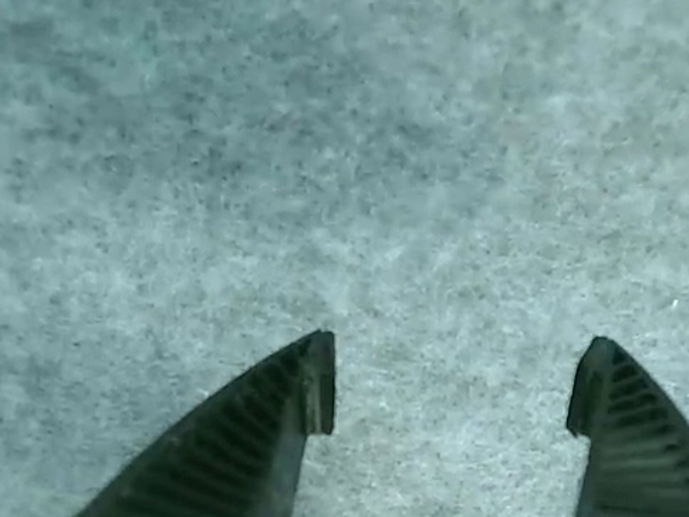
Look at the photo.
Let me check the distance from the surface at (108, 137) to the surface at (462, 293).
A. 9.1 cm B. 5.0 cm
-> A.
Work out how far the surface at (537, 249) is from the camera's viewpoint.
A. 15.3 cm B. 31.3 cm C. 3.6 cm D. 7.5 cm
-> A.
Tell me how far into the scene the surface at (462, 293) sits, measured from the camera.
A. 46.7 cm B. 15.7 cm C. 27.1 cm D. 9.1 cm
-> B.
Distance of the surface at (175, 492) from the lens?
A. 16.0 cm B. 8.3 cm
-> B.
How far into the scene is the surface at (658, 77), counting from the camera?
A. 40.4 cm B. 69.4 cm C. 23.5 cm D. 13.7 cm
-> D.
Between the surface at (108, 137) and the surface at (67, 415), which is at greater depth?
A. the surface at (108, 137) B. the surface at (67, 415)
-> B.
